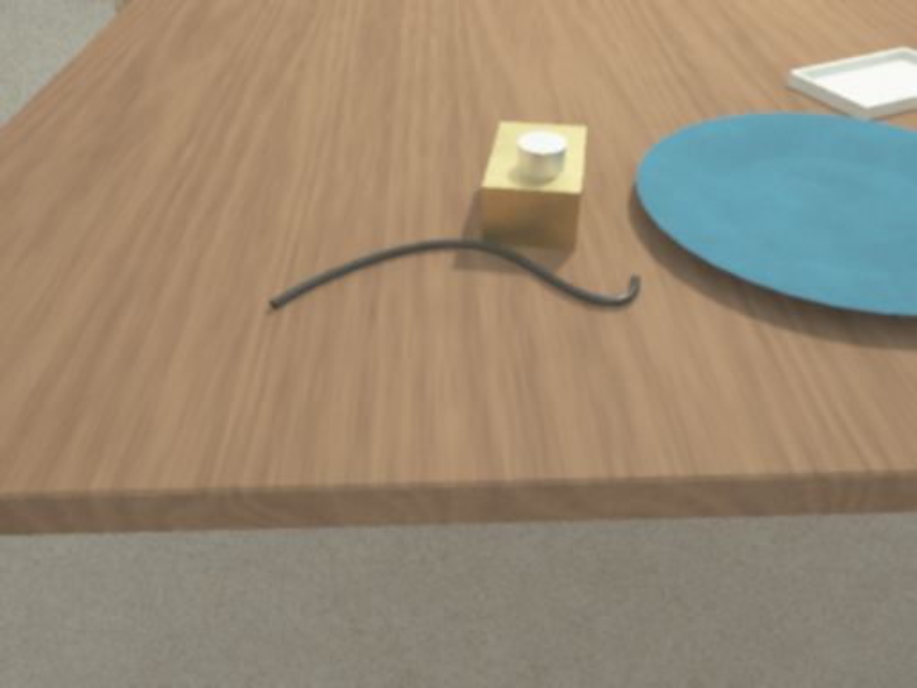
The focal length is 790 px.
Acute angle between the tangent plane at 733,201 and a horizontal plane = 0°
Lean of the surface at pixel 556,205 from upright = 0°
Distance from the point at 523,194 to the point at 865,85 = 0.41m
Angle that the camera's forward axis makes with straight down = 51°
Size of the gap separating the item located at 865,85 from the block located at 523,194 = 0.26m
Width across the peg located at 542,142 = 0.03m
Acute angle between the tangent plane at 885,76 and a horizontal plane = 0°
